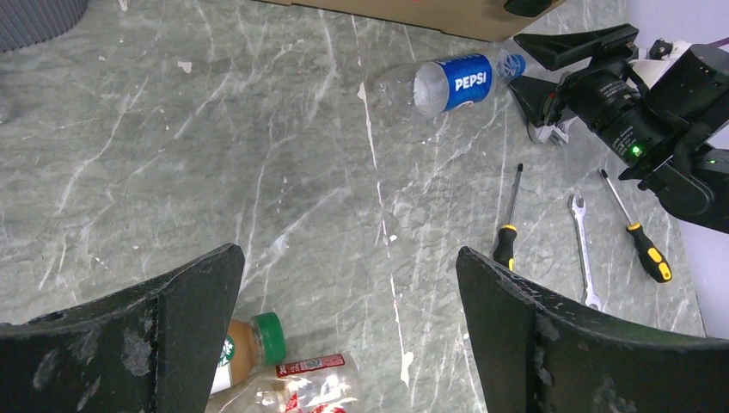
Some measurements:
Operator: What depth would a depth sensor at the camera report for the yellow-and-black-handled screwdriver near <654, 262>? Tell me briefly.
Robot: 0.563 m, roughly.
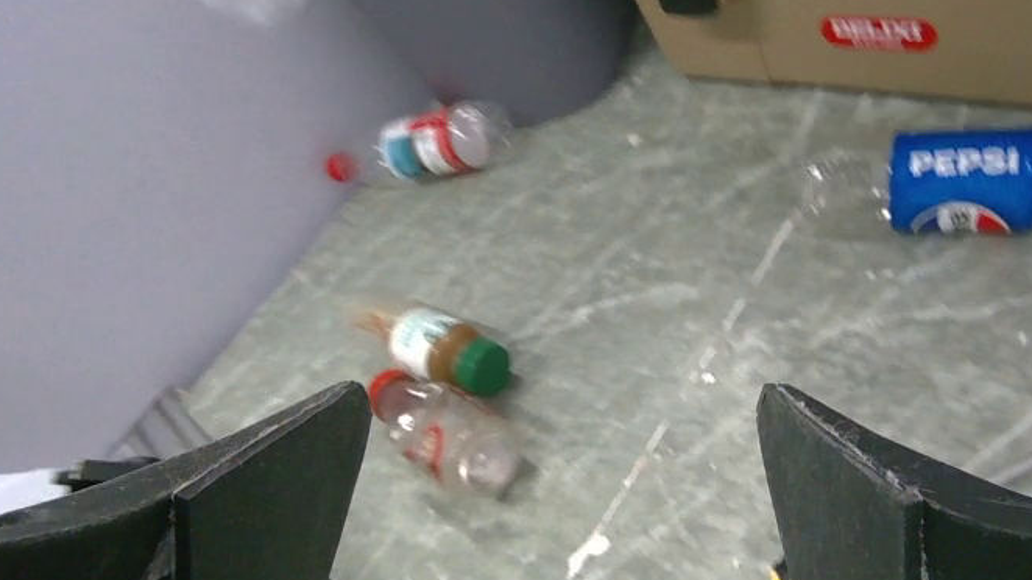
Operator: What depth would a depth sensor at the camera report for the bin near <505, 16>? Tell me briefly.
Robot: 0.578 m, roughly.
